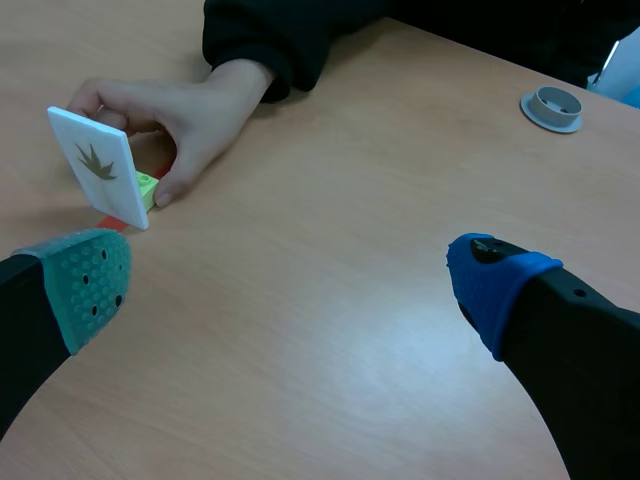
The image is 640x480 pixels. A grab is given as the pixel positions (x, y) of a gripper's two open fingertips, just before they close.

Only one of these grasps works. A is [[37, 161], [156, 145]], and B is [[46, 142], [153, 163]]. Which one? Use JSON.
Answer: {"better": "B", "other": "slips"}

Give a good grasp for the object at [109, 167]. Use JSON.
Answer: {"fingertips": [[53, 135], [142, 177]]}

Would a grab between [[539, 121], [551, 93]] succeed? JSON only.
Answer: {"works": true}

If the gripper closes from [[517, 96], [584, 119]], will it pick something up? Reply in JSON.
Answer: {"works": true}

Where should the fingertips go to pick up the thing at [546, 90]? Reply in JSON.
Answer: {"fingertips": [[523, 94], [581, 125]]}

